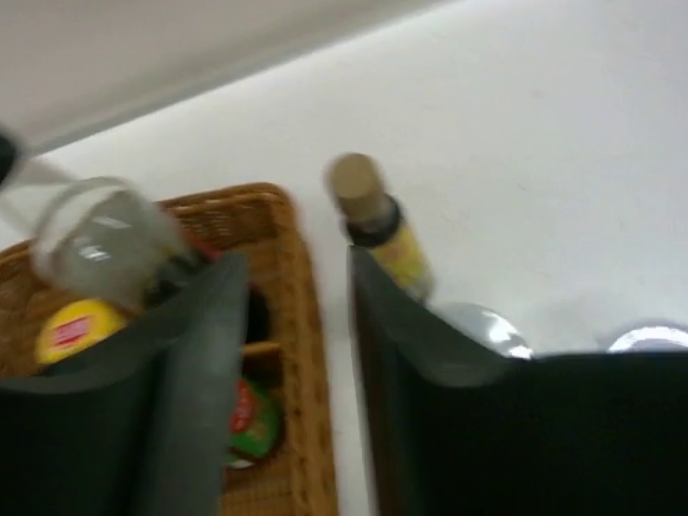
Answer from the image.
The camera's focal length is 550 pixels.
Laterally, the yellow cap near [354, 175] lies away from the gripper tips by 2.6 centimetres to the right.
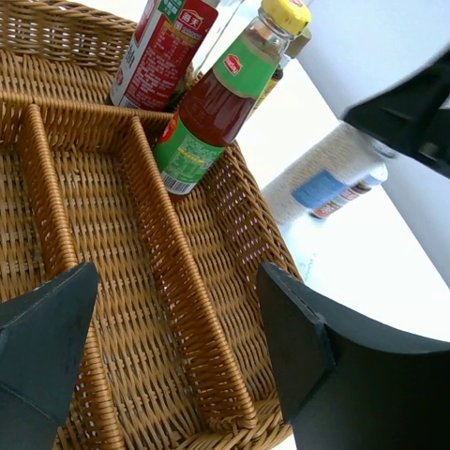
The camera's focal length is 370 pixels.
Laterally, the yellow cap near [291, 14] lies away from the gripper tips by 6.9 centimetres to the right.
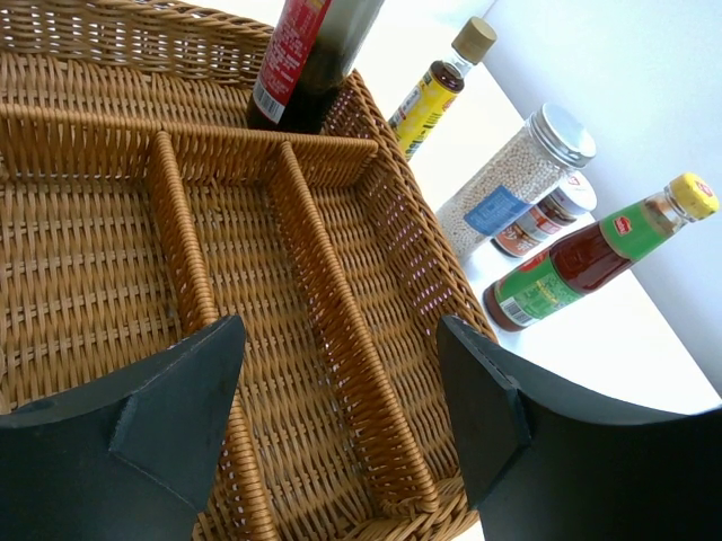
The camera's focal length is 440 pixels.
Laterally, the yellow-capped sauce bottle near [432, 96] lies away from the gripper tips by 7.7 centimetres to the right.
